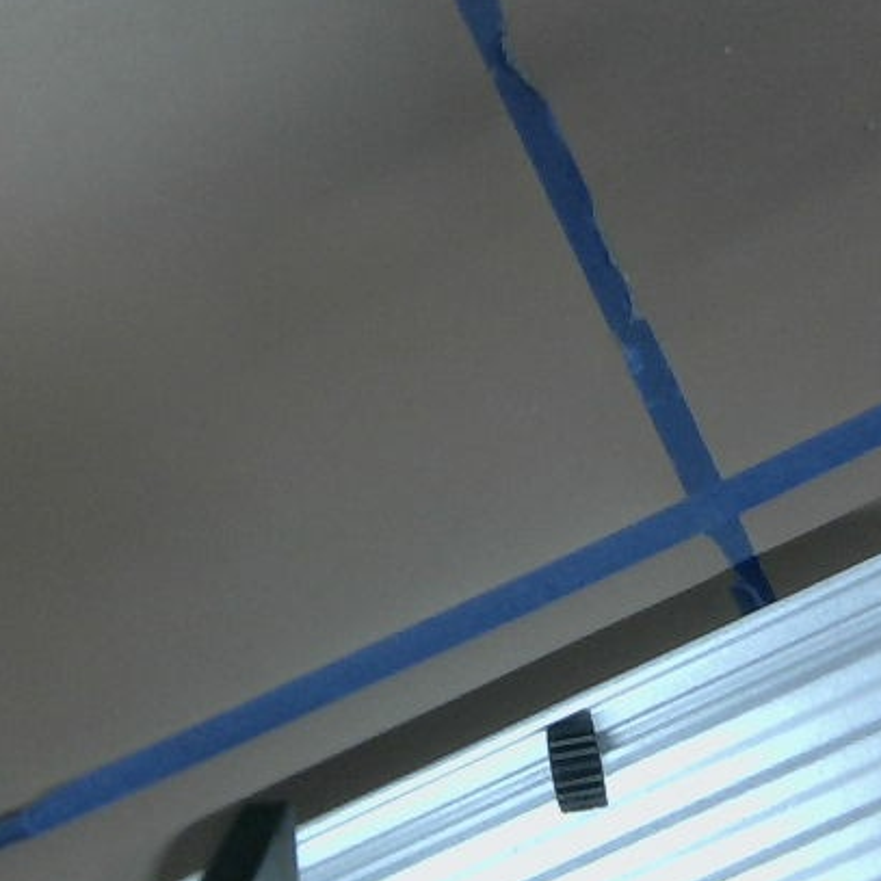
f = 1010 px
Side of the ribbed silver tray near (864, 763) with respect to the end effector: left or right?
Right
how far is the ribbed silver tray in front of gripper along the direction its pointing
102 mm
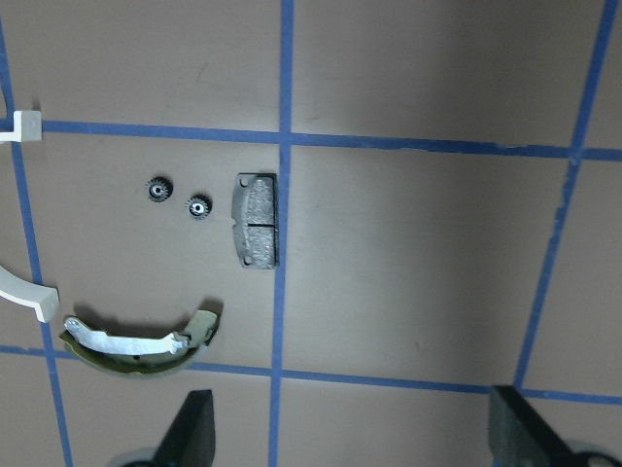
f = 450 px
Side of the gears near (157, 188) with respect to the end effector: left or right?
Left
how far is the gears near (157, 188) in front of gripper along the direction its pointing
250 mm
